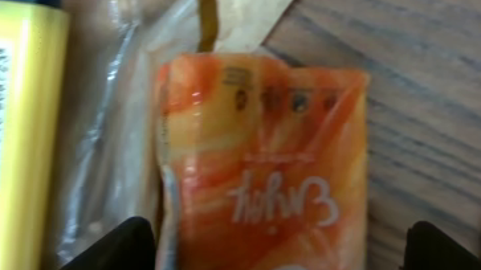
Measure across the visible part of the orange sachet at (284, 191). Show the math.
Real span: about 4.5 cm
Edges: (164, 188), (366, 194)
Span in the image = sqrt((366 - 164)^2 + (194 - 188)^2) = 202 px
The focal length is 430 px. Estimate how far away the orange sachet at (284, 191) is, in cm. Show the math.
Distance = focal length * real span / span in the image = 430 * 4.5 / 202 = 9.6 cm
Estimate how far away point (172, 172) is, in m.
0.087
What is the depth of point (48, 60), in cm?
8.8
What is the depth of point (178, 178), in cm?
8.7
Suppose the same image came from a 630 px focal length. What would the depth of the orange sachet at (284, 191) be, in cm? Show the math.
Distance = focal length * real span / span in the image = 630 * 4.5 / 202 = 14.0 cm
